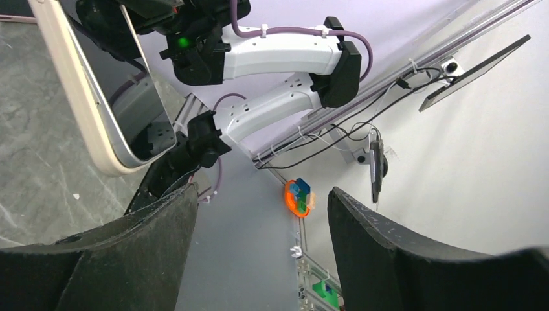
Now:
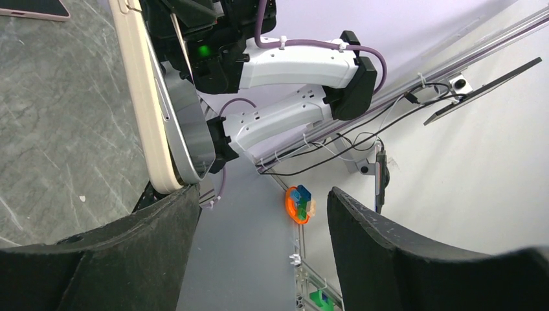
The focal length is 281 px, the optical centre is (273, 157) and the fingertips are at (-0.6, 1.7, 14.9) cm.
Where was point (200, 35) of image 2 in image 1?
[175, 28]
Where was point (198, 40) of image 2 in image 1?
[176, 32]
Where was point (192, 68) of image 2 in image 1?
[173, 61]
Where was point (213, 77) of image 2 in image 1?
[194, 68]
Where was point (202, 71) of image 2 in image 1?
[182, 63]
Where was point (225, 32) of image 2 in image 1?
[202, 22]
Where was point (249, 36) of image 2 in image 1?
[225, 24]
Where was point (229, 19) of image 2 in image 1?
[202, 8]
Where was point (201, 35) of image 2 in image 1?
[176, 28]
